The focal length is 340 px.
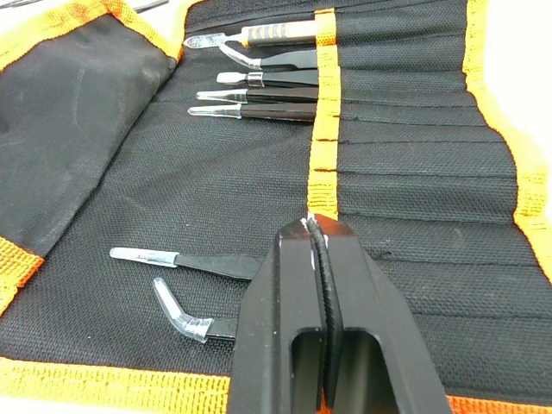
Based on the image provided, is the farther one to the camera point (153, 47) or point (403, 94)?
point (153, 47)

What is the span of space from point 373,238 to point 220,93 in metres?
0.102

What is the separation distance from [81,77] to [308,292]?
13.4 centimetres

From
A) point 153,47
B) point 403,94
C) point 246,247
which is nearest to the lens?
point 246,247

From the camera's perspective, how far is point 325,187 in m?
0.118

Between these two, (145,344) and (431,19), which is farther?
(431,19)

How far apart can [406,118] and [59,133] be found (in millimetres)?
138

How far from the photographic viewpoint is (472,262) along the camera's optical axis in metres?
0.098

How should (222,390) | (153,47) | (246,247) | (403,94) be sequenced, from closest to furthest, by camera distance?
(222,390) < (246,247) < (403,94) < (153,47)

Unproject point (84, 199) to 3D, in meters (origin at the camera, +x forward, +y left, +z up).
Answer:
(0.126, 0.070, 0.002)

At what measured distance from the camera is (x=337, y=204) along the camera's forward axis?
11.4cm

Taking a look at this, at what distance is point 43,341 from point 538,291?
135 mm

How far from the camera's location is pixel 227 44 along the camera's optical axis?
18.6cm

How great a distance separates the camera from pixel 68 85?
0.136 metres

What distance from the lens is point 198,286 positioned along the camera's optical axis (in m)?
0.103

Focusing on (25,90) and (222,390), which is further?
(25,90)

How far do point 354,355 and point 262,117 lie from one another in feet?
0.376

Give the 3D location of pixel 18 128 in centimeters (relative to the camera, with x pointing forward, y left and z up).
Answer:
(12.2, 9.2, 2.7)

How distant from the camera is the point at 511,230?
0.105 m

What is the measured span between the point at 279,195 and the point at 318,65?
82mm

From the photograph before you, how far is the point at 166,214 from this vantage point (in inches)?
4.71

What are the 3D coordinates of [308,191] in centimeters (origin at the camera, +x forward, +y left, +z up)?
(11.9, -1.1, 0.4)

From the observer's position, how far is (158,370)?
0.087 m
